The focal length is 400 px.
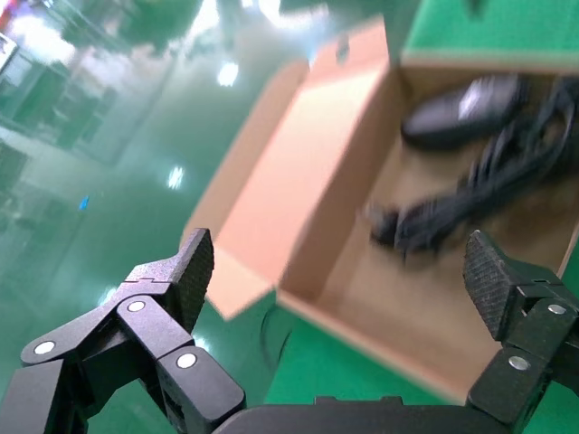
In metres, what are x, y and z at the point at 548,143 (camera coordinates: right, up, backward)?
(0.167, 0.048, -0.243)

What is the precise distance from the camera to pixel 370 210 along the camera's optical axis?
1.122 ft

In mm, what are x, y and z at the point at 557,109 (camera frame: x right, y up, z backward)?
(172, 69, -241)

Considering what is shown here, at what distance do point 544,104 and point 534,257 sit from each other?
103mm

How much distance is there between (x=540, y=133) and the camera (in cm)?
24.7

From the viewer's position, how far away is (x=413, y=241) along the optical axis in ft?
0.938

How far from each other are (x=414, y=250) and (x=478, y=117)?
106mm

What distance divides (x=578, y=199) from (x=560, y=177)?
2.0 centimetres

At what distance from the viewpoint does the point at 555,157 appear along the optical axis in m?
0.239

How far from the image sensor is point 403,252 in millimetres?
296

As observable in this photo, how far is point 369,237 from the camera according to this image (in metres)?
0.341

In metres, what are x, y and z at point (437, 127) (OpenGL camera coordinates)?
(0.118, 0.071, -0.306)

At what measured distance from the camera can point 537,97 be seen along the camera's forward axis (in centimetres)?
28.0

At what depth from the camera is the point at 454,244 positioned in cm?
29.7

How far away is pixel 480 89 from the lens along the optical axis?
284 millimetres
